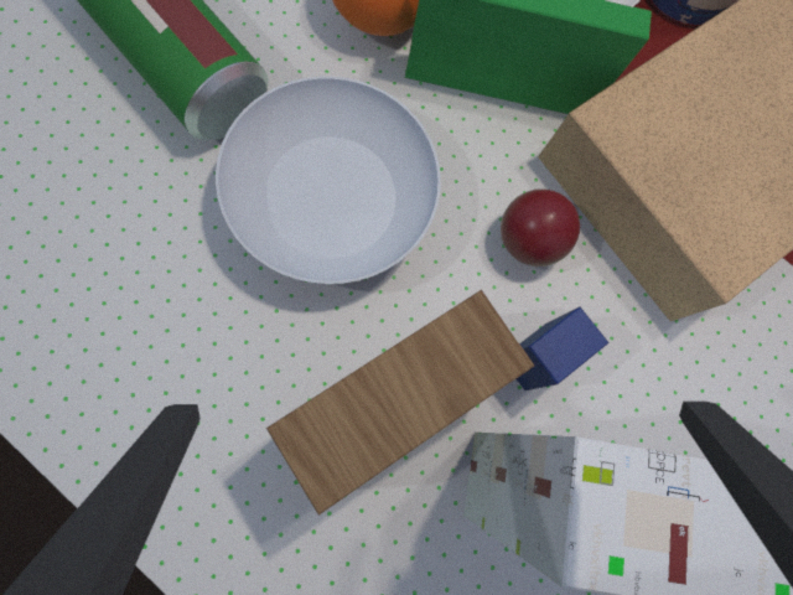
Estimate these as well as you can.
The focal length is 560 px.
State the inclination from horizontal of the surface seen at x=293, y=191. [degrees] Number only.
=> 0
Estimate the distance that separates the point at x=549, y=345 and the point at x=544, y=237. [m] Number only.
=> 0.059
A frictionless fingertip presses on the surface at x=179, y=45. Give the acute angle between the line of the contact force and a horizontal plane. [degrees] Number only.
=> 78
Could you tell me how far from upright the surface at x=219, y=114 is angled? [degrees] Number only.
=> 0
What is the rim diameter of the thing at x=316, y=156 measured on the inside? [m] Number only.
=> 0.113
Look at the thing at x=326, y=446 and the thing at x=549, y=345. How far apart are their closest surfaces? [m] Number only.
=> 0.013
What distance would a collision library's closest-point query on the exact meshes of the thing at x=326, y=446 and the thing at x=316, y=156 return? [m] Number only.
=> 0.037
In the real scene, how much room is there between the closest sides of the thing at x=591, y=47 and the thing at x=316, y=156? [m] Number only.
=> 0.036
